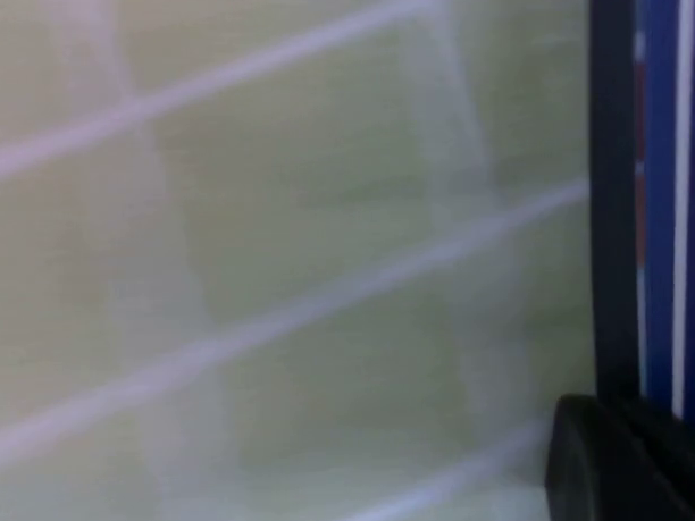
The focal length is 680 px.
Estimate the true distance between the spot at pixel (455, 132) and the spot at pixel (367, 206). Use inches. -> 0.9 inches
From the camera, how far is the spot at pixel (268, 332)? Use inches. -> 5.0 inches
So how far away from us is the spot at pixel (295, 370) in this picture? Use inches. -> 5.0 inches
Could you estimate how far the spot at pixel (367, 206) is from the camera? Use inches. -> 5.1 inches
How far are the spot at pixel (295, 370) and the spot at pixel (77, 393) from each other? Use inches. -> 1.5 inches
